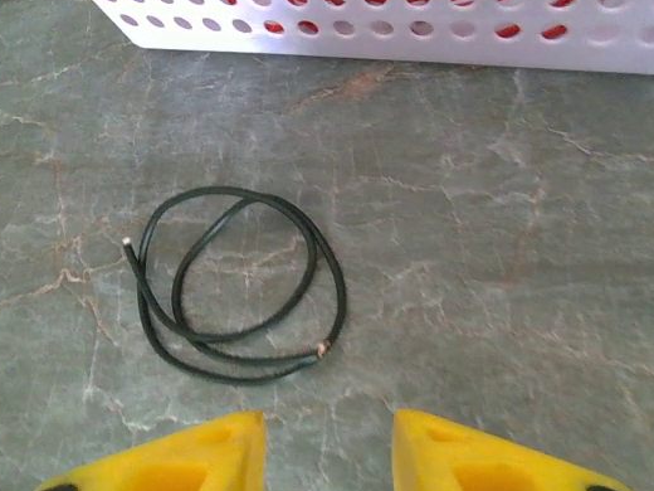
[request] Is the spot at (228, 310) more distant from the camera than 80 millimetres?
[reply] yes
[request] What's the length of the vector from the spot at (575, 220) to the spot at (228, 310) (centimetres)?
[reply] 12.7
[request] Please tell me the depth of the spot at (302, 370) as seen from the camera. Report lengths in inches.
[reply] 6.7
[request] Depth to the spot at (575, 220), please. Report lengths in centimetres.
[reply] 16.3
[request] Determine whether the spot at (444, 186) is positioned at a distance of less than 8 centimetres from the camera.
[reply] no
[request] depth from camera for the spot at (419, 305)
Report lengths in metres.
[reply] 0.168
